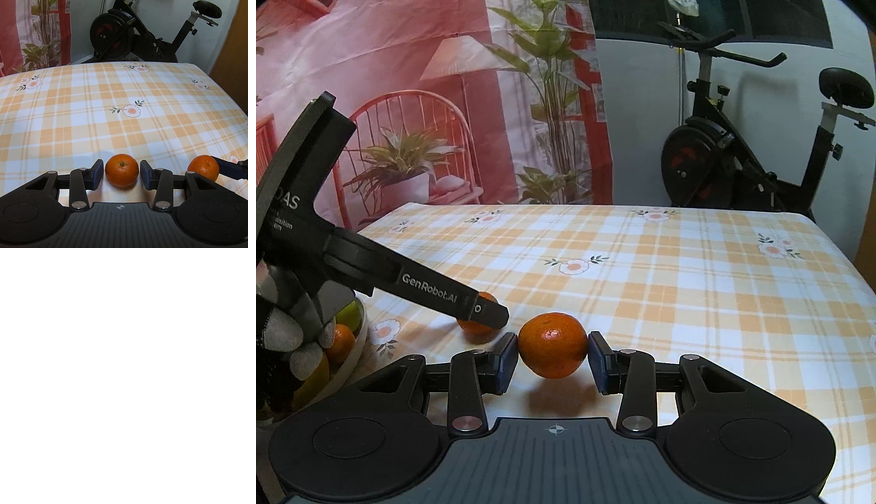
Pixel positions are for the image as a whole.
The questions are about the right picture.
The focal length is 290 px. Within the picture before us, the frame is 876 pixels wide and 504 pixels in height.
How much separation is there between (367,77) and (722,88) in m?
1.202

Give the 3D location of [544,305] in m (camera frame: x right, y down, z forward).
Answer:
(-0.009, 0.030, 0.256)

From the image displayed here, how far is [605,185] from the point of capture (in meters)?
1.045

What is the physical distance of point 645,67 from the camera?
1154 millimetres

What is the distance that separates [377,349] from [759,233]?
17.97 inches

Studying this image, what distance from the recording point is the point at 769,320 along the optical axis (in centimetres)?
18.6

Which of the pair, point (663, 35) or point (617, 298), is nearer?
point (617, 298)

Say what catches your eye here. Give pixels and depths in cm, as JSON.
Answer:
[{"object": "bowl", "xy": [357, 349], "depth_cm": 20.4}, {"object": "bench", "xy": [702, 270], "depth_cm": 26.0}]

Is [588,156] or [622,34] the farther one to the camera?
[622,34]

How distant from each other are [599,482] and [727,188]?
4.117 feet

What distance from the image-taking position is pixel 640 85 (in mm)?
1194

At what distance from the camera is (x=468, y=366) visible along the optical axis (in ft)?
0.279

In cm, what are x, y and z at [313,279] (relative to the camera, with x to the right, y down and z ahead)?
(-12.7, 0.4, 11.3)

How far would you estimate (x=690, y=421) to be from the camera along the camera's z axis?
2.13 inches

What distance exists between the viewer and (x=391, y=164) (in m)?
0.648

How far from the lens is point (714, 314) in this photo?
207 mm

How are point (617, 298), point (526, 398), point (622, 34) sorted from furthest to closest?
1. point (622, 34)
2. point (617, 298)
3. point (526, 398)

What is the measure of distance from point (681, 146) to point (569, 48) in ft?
2.264
